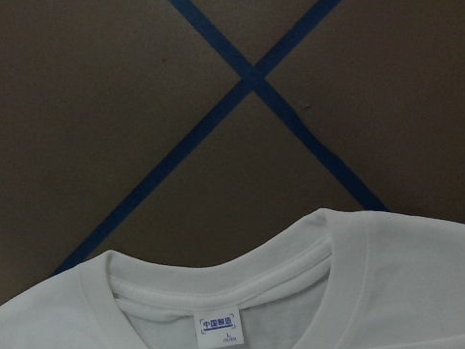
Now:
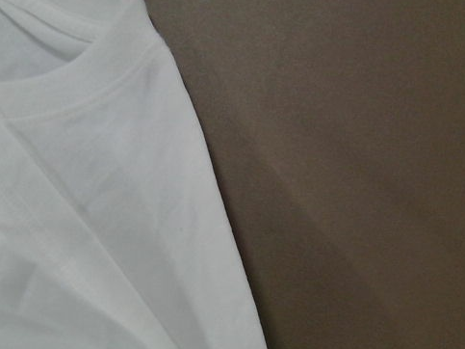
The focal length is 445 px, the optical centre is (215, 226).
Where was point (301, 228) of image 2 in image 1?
out of view
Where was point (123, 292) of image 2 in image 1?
out of view
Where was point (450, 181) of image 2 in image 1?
out of view
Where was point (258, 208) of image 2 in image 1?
out of view
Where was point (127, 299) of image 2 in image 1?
out of view
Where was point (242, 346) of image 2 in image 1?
out of view
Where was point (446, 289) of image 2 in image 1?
out of view
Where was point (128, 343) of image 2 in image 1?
out of view
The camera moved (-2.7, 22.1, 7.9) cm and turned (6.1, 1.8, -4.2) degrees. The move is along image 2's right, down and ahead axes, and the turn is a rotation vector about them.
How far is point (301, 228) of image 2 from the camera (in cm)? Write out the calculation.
Same point in image 1: out of view, so can't triangulate
Depth ~ 19.2 cm
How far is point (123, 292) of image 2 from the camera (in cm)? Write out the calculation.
Same point in image 1: out of view, so can't triangulate
Depth ~ 20.2 cm
